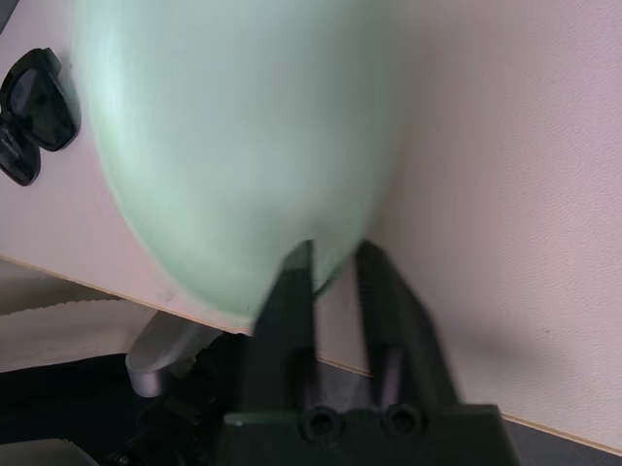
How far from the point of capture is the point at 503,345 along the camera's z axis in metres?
0.129

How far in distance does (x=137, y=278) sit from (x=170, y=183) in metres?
0.103

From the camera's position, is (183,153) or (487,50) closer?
(487,50)

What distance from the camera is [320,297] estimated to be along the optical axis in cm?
17.0

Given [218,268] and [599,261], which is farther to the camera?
[218,268]

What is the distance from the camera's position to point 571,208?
0.370 feet

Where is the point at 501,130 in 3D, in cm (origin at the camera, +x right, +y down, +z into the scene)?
(6.2, -3.3, 12.1)

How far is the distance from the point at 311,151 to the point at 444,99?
0.170 feet

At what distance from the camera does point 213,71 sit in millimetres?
170

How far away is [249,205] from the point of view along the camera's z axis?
0.166m

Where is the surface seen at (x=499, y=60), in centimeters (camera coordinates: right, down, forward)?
(6.0, -5.4, 11.9)

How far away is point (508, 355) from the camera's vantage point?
12.8 cm

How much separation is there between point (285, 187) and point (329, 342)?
71mm

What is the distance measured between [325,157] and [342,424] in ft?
0.341

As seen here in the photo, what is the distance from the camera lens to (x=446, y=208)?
13.4 centimetres

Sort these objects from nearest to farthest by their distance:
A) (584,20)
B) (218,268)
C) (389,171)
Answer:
(584,20), (389,171), (218,268)

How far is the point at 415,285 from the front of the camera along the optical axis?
0.144 m

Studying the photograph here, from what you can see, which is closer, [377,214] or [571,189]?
[571,189]

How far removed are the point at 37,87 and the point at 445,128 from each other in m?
0.274

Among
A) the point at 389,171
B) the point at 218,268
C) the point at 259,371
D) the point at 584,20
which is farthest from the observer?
the point at 218,268

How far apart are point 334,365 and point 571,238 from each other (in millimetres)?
105

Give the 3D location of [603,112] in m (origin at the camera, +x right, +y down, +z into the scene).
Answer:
(0.083, -0.034, 0.106)

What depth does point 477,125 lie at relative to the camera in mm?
125
